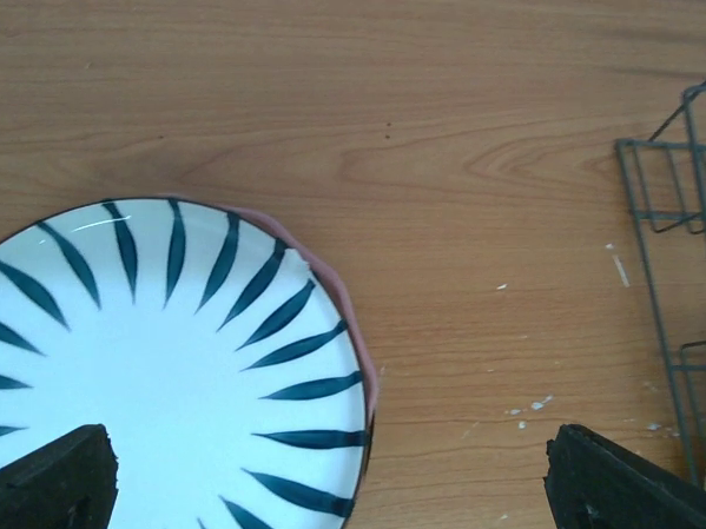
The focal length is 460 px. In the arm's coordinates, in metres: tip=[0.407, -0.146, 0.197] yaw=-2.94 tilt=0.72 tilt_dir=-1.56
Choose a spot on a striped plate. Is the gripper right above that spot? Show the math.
Striped plate: at (154, 318)
Where the gripper would land: (290, 432)
Offset right in the picture ~ -0.065 m
Offset up in the picture ~ 0.051 m
Picture right, in the arm's axes = (cos(yaw), sin(yaw)) = (cos(-2.94), sin(-2.94)) = (-0.980, -0.200)
Picture up, in the arm's axes = (-sin(yaw), cos(yaw)) = (0.200, -0.980)
Move = offset right * picture right + offset up * picture up = -0.065 * (-0.980, -0.200) + 0.051 * (0.200, -0.980) = (0.074, -0.037) m
Target = tip + move = (0.407, -0.146) + (0.074, -0.037) = (0.481, -0.183) m
Distance to move = sqrt(0.074**2 + (-0.037)**2) = 0.083 m
Lined up (within 0.02 m)? 0.083 >= 0.02, so no
